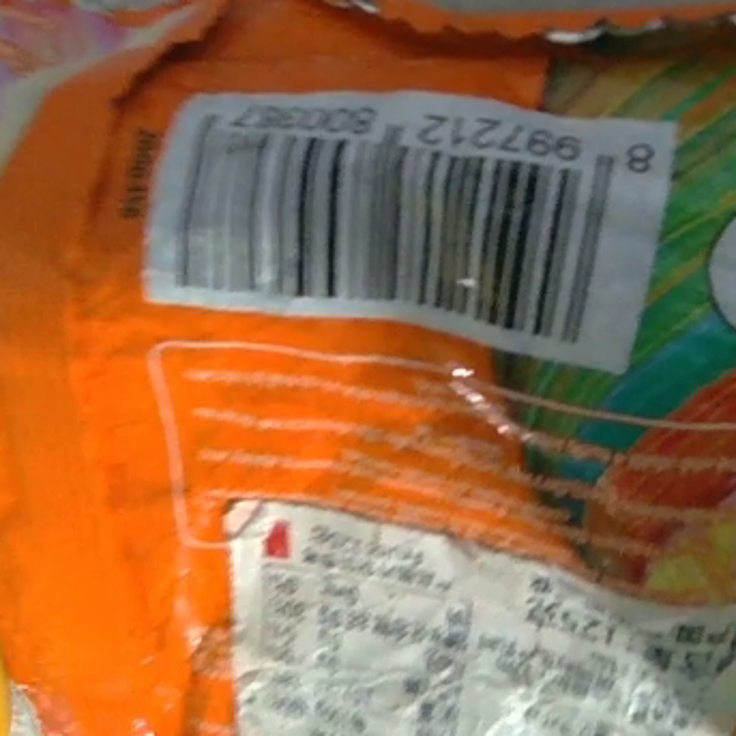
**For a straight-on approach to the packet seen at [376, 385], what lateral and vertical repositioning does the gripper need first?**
left: 2 mm and up: 41 mm

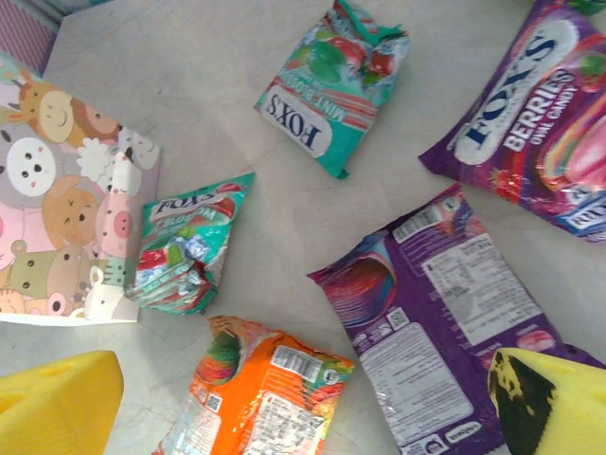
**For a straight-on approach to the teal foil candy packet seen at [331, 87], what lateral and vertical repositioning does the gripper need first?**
right: 25 mm and up: 41 mm

